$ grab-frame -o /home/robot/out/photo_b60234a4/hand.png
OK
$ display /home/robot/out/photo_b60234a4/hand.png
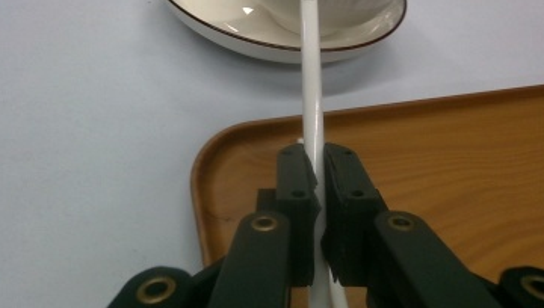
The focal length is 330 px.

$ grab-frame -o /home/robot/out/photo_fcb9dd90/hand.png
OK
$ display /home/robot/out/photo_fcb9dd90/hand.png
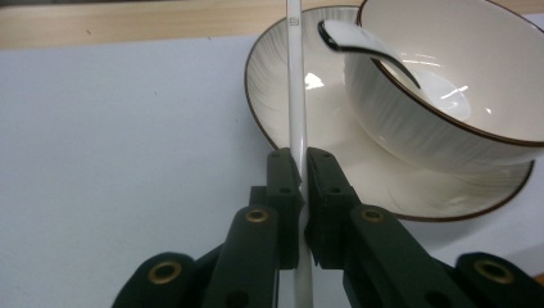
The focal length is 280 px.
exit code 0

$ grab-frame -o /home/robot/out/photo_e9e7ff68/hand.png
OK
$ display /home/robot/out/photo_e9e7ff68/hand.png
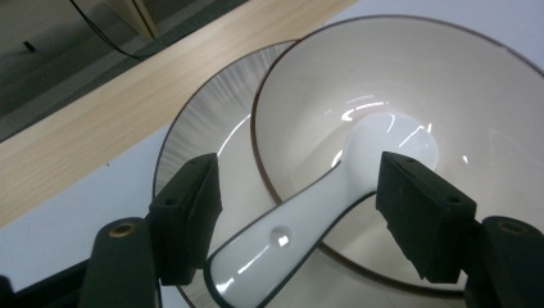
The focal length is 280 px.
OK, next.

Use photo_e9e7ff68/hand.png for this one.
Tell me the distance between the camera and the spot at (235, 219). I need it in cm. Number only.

15.6

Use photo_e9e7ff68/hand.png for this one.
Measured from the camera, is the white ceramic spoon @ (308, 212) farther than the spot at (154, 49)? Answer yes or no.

No.

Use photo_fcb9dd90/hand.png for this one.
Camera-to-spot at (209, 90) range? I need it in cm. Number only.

20.1

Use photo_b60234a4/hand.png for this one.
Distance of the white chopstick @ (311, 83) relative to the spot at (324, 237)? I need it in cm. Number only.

4.5

